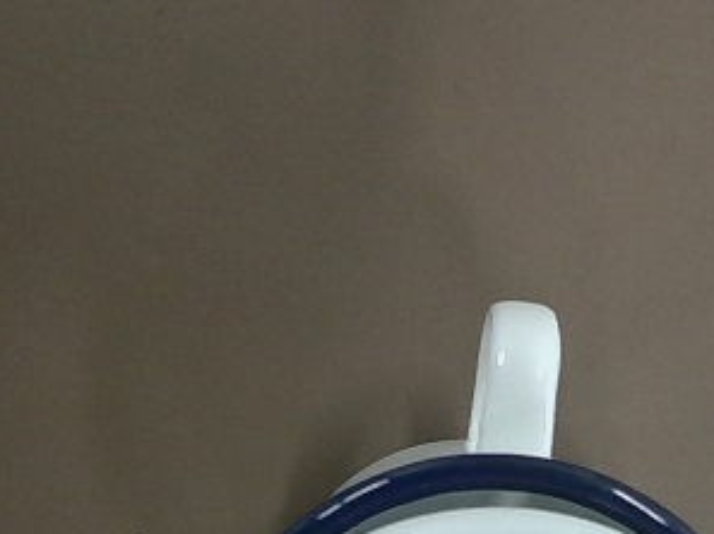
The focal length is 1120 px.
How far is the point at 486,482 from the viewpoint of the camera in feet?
0.64

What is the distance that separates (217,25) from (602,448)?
15.1 cm

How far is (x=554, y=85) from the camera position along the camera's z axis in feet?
0.98

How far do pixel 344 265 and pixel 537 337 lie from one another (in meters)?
0.09

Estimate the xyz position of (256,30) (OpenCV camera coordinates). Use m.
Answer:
(-0.026, -0.062, 0.302)

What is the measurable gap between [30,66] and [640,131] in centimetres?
16.1

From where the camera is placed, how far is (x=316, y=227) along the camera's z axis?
29.9 cm

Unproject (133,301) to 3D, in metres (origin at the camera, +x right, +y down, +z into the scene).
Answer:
(-0.059, 0.009, 0.300)

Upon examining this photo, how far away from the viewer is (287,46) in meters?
0.30

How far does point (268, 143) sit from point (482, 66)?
0.197 feet

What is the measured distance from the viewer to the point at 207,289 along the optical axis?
0.30 meters

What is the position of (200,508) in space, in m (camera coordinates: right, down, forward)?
(-0.042, 0.064, 0.296)

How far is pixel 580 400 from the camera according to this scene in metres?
0.29

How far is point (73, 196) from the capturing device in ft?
0.99

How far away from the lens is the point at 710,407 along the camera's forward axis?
0.29m

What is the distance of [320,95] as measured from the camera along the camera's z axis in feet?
0.99

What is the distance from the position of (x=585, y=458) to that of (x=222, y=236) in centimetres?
11.3

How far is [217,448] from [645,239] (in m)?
0.13
